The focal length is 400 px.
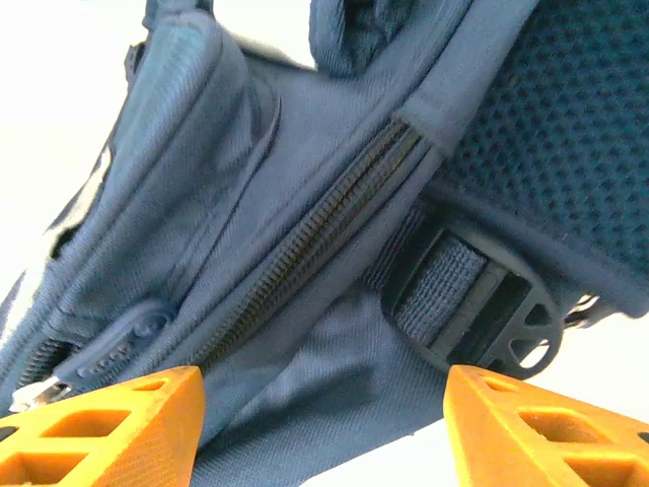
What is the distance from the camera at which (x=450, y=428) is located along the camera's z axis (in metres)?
0.091

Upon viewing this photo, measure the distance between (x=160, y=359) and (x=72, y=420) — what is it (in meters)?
0.032

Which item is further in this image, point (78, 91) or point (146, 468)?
point (78, 91)

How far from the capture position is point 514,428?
0.211ft

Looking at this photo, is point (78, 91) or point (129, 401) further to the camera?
point (78, 91)

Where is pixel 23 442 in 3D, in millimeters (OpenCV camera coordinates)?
(-46, 31, 61)

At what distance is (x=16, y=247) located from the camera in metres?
0.538

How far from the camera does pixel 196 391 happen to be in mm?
90

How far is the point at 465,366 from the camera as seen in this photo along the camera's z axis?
3.48 inches

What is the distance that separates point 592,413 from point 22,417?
0.099m

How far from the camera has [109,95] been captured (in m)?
0.480

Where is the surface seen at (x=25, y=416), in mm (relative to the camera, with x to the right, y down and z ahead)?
(-51, 30, 68)

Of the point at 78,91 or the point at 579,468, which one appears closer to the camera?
the point at 579,468

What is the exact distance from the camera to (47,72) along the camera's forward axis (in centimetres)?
52.7

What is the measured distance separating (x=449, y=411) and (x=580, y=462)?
35 millimetres

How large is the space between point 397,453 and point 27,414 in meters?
0.173

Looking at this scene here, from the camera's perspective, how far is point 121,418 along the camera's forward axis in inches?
2.84
